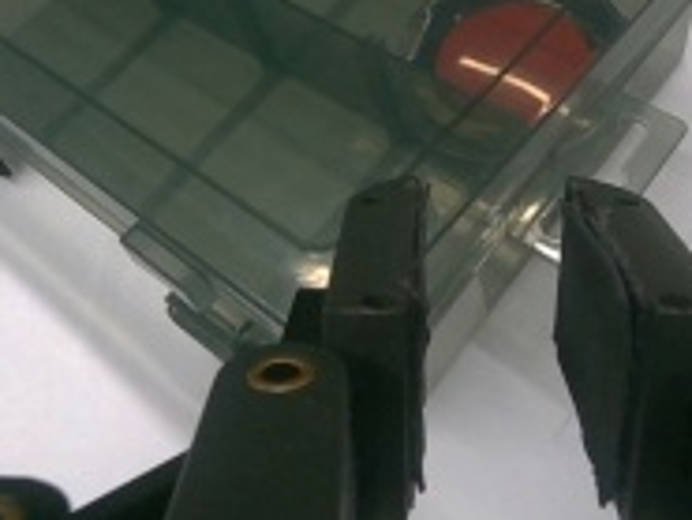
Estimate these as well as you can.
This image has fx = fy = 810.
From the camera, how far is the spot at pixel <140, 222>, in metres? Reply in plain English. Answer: 0.16m from the camera.
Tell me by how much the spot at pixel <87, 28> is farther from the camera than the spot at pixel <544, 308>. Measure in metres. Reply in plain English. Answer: Looks like 0.08m.
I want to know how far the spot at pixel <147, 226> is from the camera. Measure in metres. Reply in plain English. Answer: I'd say 0.16m.
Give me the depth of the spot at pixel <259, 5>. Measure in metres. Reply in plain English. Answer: The spot at pixel <259, 5> sits about 0.21m away.
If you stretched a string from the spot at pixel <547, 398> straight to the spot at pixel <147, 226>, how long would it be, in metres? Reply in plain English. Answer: They're about 0.09m apart.
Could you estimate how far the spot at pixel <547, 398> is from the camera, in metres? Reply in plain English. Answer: Estimated at 0.18m.
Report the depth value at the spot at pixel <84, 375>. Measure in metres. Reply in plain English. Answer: Somewhere near 0.21m.
